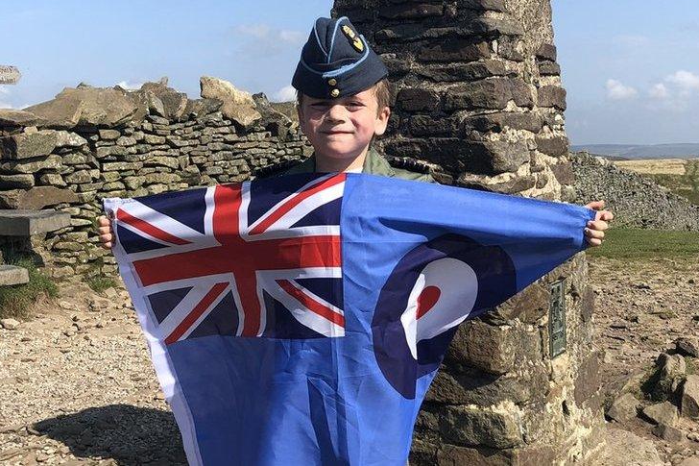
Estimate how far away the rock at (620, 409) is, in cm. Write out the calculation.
Opposite edges: (605, 413), (637, 412)
Real span ≈ 23.6 cm
Apparent span = sqrt((637 - 605)^2 + (413 - 412)^2) = 32 px
Focal length ≈ 900 px
Distance = focal length * real span / apparent span = 900 * 23.6 / 32 = 663.8 cm
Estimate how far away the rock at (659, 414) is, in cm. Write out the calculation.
Opposite edges: (641, 411), (678, 416)
Real span ≈ 27.1 cm
Apparent span = sqrt((678 - 641)^2 + (416 - 411)^2) = 37 px
Distance = focal length * real span / apparent span = 900 * 27.1 / 37 = 659.2 cm
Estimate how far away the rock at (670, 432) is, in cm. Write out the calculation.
Opposite edges: (653, 429), (684, 437)
Real span ≈ 21.8 cm
Apparent span = sqrt((684 - 653)^2 + (437 - 429)^2) = 32 px
Distance = focal length * real span / apparent span = 900 * 21.8 / 32 = 613.1 cm
